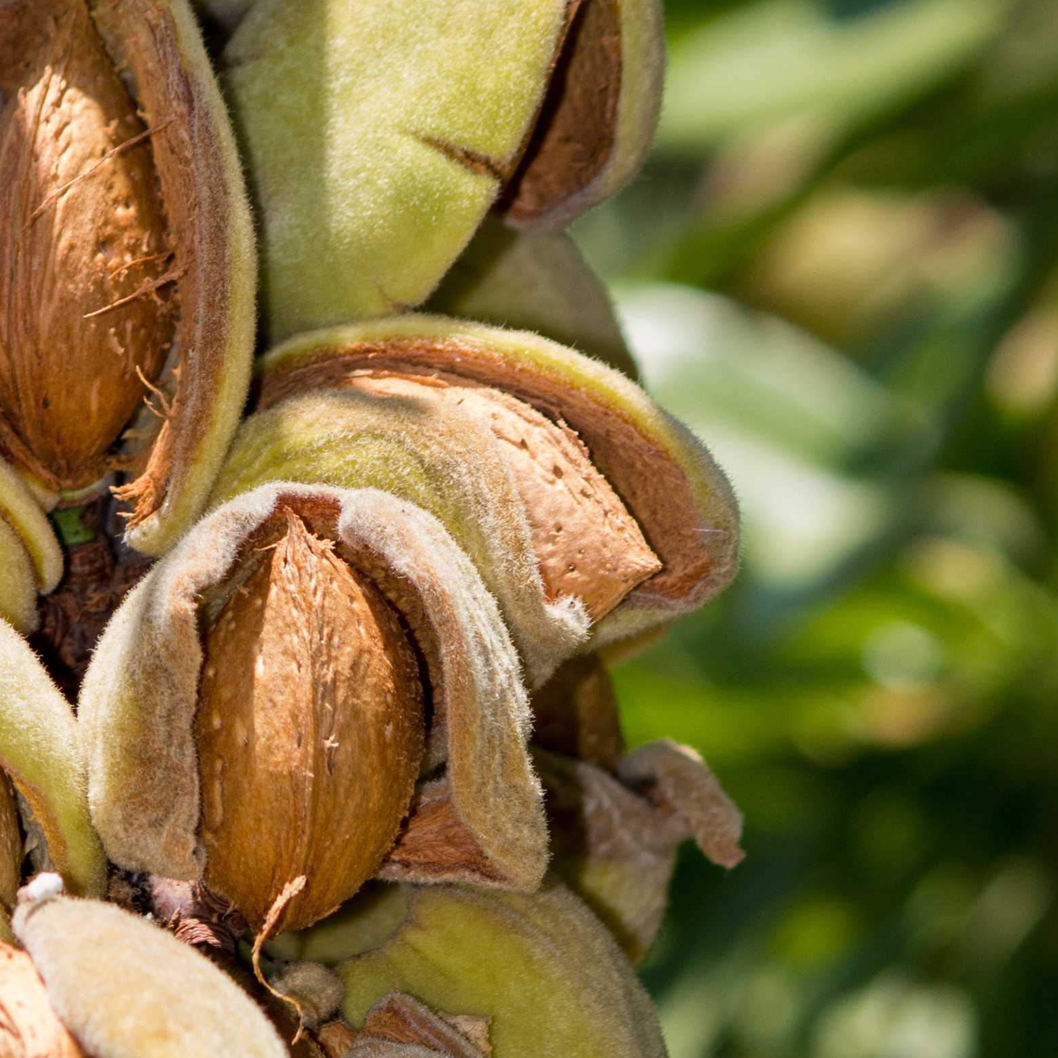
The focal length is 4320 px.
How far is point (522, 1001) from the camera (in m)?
0.306
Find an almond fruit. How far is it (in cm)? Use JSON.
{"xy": [61, 264], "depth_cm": 30.4}
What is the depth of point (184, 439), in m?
0.301
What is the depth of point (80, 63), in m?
0.312
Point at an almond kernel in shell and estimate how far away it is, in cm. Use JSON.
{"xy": [303, 732], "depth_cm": 28.8}
